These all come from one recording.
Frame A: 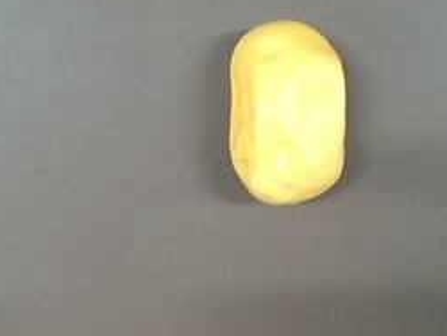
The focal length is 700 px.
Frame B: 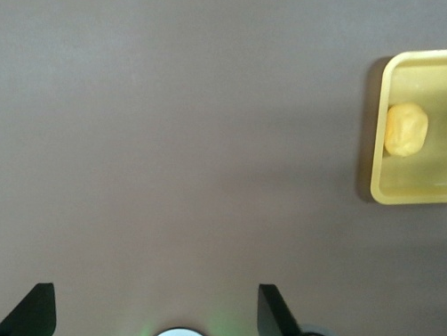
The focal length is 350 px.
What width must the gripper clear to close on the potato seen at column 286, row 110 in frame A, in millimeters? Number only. 57
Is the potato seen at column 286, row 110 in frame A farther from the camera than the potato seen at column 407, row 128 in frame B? No
